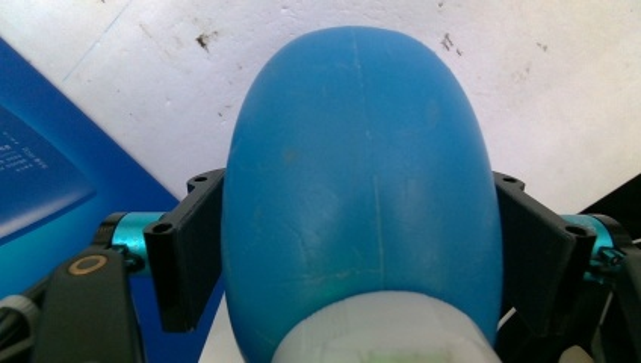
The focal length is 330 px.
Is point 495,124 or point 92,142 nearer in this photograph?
point 92,142

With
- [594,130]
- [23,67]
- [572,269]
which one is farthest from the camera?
[594,130]

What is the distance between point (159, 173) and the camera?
8.59 inches

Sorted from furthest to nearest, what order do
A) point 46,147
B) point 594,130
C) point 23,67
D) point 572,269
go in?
1. point 594,130
2. point 23,67
3. point 46,147
4. point 572,269

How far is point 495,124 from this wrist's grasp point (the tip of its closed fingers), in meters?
0.154

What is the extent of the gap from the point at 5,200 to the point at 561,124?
30.2 centimetres

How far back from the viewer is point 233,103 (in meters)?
0.206

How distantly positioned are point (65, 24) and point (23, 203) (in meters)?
0.113

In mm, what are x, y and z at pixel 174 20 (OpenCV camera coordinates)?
(-84, -93, 188)

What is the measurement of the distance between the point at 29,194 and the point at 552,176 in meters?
0.302

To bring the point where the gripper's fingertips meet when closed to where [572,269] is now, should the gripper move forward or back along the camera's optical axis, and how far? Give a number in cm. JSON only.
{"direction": "back", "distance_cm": 4.4}

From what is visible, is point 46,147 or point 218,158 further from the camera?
point 218,158

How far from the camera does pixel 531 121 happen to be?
8.49 inches

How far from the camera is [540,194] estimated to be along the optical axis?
235 millimetres

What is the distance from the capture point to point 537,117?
0.215 m

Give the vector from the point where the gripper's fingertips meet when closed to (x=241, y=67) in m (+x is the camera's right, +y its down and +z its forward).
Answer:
(-0.058, -0.077, 0.085)

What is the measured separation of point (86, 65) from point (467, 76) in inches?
9.13

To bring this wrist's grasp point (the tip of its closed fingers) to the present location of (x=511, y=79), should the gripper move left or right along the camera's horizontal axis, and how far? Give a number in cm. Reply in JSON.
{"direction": "right", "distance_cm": 11.1}

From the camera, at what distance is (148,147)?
0.212 metres

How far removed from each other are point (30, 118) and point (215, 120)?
91mm

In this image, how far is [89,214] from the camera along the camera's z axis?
158mm

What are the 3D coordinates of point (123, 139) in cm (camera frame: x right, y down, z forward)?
(-12.7, -2.7, 21.0)

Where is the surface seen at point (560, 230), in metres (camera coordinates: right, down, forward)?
(0.051, 0.011, 0.070)

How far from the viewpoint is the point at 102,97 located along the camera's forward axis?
200 mm

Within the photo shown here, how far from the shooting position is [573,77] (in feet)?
0.675

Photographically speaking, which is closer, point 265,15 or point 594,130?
point 265,15

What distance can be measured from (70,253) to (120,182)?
2.36 inches
